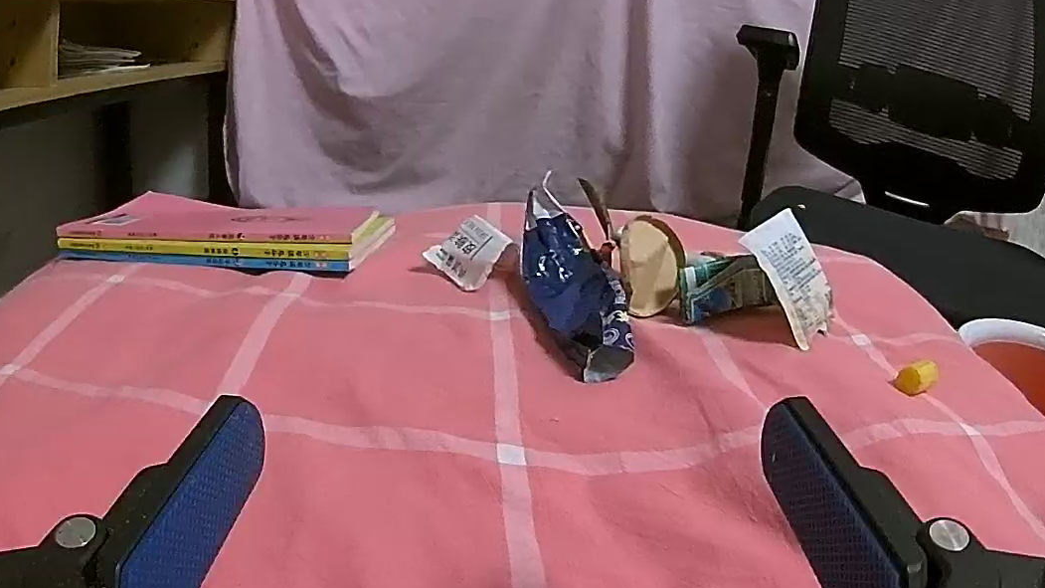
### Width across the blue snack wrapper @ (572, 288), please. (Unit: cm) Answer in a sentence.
The width across the blue snack wrapper @ (572, 288) works out to 4.2 centimeters.

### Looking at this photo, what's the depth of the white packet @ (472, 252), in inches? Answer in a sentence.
The white packet @ (472, 252) has a depth from the camera of 13.0 inches.

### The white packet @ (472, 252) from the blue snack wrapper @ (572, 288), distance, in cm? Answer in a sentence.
The distance from the white packet @ (472, 252) to the blue snack wrapper @ (572, 288) is 6.4 centimeters.

